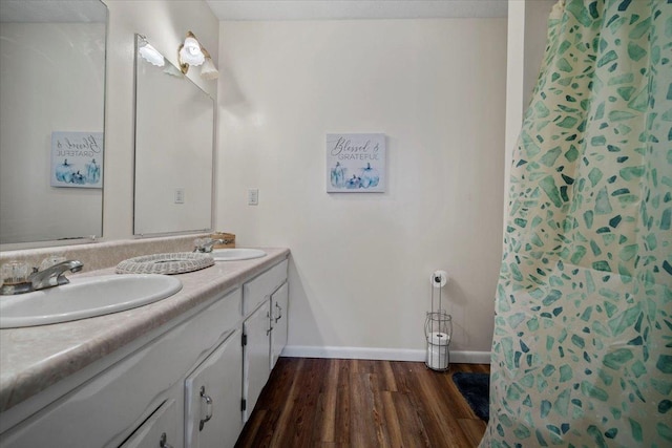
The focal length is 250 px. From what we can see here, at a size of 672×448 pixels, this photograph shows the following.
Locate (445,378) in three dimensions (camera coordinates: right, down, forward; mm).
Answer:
(722, 1015, 1654)

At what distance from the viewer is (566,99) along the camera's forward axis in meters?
0.75

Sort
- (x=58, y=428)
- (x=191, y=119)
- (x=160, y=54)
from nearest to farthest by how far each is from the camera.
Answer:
(x=58, y=428) → (x=160, y=54) → (x=191, y=119)

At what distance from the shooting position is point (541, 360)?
0.73 metres

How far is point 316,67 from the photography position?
1851mm

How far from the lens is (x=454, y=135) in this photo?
71.4 inches

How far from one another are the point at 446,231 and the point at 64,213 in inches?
79.4

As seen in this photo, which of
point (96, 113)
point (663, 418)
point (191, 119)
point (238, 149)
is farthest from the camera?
point (238, 149)

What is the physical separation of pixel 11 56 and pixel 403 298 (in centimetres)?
210

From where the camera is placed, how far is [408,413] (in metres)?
1.34

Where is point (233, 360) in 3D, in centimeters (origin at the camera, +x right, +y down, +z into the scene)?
(-41, 55, 100)

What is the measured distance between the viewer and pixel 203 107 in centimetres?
171

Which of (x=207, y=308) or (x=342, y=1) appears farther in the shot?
(x=342, y=1)

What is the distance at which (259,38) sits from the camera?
6.14ft

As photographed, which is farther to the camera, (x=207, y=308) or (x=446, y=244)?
(x=446, y=244)

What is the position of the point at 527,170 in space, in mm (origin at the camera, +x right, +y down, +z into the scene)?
(612, -171, 803)

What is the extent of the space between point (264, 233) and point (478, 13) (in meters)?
2.17

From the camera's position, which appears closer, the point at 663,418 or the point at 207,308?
the point at 663,418

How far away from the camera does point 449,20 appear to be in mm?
1792

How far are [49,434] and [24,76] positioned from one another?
1.02 meters

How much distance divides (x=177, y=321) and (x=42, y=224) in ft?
2.12

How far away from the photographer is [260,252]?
154 cm

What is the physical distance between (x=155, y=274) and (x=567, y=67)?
1457 millimetres
